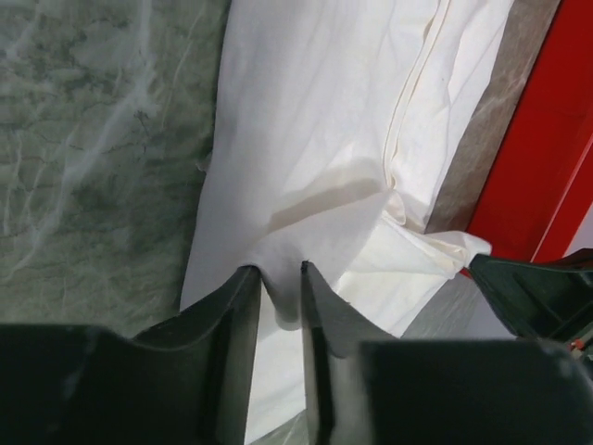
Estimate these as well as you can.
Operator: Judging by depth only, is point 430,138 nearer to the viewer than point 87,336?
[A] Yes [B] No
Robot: B
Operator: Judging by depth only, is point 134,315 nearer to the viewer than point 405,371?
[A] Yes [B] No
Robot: B
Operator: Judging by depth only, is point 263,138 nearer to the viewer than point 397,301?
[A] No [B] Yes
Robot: B
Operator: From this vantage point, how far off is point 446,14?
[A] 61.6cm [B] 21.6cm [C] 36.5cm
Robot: B
